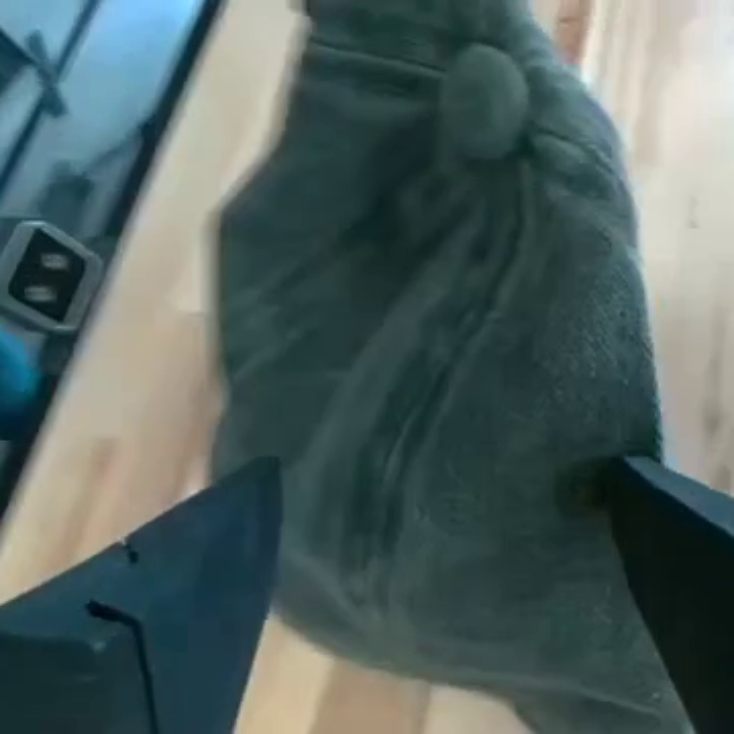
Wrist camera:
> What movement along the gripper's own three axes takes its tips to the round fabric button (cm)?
Seen from the gripper's frame, the fingertips reach the round fabric button by moving 0.5 cm to the right, 6.2 cm up and 2.7 cm forward.
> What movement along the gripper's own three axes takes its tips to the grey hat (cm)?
Seen from the gripper's frame, the fingertips reach the grey hat by moving 0.2 cm to the left, 1.5 cm up and 1.3 cm forward.
